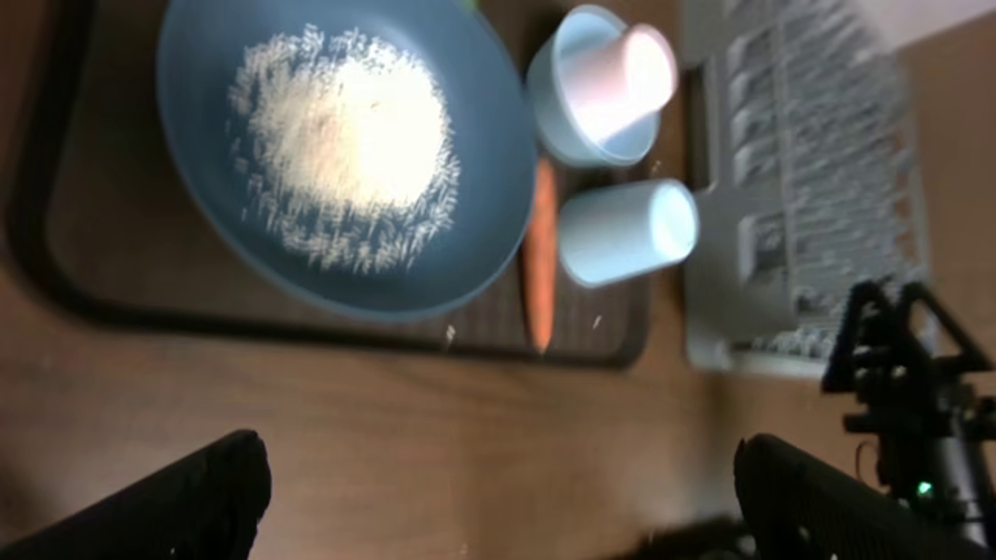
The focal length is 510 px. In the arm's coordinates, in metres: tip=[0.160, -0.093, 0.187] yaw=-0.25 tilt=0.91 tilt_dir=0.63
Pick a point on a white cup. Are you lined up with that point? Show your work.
White cup: at (620, 77)
Where the gripper would land, going straight down: (239, 409)
Error right in the image ≈ 0.195 m
Error up in the image ≈ 0.219 m
Image right, in the arm's axes = (cos(yaw), sin(yaw)) = (cos(-0.25), sin(-0.25)) = (0.969, -0.247)
Image up, in the arm's axes = (-sin(yaw), cos(yaw)) = (0.247, 0.969)
Move = error right × image right + error up × image up = 0.195 × (0.969, -0.247) + 0.219 × (0.247, 0.969) = (0.243, 0.164) m
New position = tip + move = (0.160, -0.093) + (0.243, 0.164) = (0.403, 0.071) m
Distance to move = √(0.243² + 0.164²) = 0.293 m
Lined up (within 0.02 m)? 0.293 ≥ 0.02, so no
